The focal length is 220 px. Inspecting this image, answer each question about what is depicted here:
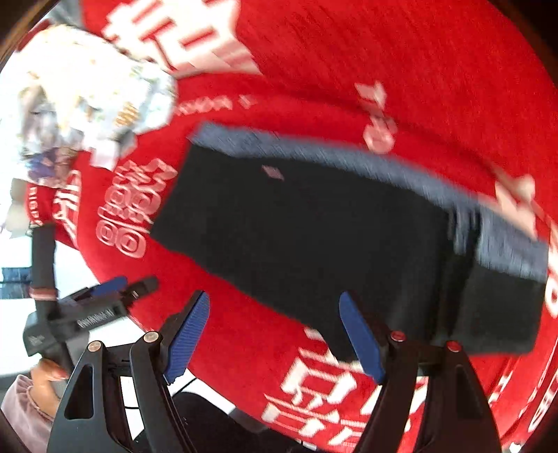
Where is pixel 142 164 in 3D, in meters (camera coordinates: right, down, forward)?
(-0.233, -0.128, 0.313)

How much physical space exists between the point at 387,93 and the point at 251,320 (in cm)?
31.1

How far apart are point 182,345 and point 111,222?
1.213 feet

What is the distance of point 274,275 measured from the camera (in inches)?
8.48

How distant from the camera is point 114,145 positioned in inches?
12.67

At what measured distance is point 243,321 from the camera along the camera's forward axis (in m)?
0.238

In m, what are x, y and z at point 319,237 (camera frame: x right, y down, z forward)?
(0.045, 0.001, 0.207)

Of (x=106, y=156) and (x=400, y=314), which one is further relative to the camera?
(x=106, y=156)

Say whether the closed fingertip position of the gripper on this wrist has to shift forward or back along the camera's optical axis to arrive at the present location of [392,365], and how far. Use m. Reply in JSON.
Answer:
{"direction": "back", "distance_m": 0.072}

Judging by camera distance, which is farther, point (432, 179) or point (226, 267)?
point (226, 267)

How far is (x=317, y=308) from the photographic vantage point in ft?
0.637

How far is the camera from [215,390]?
24.8 cm

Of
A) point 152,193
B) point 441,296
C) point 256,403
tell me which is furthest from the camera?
point 152,193

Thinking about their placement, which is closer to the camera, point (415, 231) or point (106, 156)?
point (415, 231)

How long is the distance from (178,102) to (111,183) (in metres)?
0.209

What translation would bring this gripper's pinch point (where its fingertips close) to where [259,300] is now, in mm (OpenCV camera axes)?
(-17, 30, 86)

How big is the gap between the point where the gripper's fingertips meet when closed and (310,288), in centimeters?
8.0

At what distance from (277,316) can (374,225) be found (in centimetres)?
13.9

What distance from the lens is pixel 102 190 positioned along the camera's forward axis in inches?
13.50

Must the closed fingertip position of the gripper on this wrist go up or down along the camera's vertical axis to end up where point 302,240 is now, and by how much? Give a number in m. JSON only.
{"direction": "up", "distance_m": 0.032}

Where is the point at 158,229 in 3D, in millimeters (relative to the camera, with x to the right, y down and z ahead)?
(-157, -10, 261)

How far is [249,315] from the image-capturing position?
237 millimetres

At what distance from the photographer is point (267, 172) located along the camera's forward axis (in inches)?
9.24

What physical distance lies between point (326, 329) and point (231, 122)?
0.294 metres

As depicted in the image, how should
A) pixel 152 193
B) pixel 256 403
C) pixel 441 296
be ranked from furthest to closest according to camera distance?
1. pixel 152 193
2. pixel 256 403
3. pixel 441 296

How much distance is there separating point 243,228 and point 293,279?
7.8 centimetres

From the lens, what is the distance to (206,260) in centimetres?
24.3
